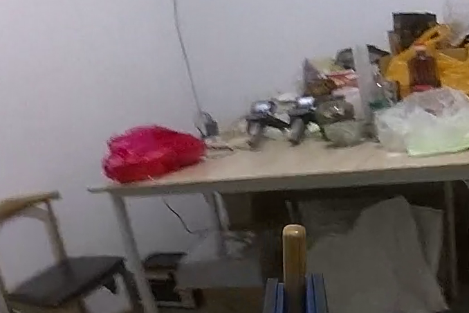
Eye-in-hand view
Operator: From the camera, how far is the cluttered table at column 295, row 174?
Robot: It's roughly 1.000m from the lens.
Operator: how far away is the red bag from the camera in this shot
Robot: The depth is 1.189m.
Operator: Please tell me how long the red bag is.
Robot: Somewhere around 0.327m.
